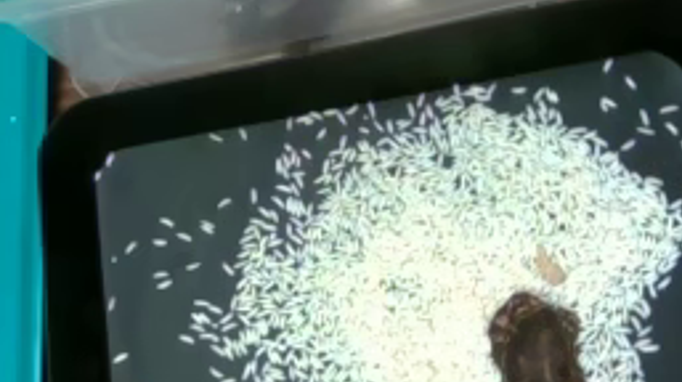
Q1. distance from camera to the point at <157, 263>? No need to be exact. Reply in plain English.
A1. Maybe 0.36 m.

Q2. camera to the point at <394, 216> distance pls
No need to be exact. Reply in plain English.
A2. Roughly 0.35 m.

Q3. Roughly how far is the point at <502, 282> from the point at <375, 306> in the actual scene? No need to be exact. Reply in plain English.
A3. About 0.05 m.

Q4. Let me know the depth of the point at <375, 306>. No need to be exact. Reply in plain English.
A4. About 0.34 m from the camera.

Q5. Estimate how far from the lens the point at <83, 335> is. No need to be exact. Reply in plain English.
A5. Close to 0.35 m.

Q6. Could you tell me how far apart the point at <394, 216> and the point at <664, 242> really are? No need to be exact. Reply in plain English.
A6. About 0.10 m, straight-line.

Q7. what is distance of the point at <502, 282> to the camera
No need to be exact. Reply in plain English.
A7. It's roughly 0.34 m from the lens.

